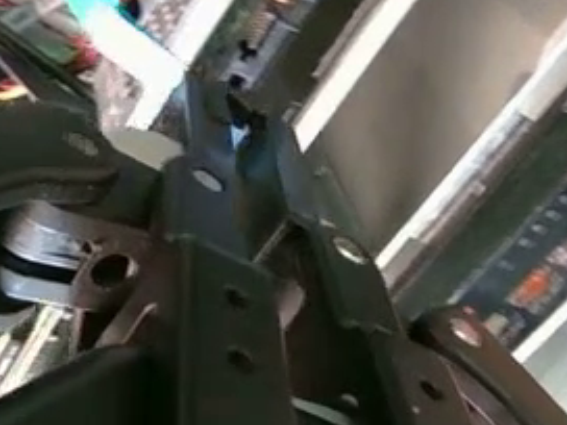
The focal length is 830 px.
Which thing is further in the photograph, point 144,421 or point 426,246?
point 426,246

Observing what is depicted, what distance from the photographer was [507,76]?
0.844 feet

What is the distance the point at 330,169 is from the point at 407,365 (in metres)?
0.230

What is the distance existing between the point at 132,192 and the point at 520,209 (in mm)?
144

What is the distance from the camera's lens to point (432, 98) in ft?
0.944

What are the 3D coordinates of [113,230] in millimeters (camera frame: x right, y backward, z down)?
(-24, -115, 2)

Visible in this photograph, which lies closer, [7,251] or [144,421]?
[144,421]

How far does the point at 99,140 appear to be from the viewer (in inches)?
4.65

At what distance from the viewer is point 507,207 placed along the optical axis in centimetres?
23.3

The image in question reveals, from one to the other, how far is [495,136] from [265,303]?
146mm

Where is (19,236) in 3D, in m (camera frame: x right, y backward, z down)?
(-0.035, -0.107, 0.003)

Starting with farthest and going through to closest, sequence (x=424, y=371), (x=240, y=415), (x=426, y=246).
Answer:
(x=426, y=246) → (x=424, y=371) → (x=240, y=415)

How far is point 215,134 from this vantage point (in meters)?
0.138

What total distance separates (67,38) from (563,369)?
512 mm

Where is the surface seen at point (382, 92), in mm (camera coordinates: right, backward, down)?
(36, -314, -45)

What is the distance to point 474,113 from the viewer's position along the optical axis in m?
0.268

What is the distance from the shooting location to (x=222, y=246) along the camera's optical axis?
0.344 feet

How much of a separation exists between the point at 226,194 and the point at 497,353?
0.044 meters

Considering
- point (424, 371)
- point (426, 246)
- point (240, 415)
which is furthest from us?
point (426, 246)

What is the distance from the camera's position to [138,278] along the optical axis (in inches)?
4.22

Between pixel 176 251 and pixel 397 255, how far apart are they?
0.494 ft

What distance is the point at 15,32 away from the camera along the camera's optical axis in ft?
0.932

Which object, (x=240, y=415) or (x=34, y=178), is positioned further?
(x=34, y=178)
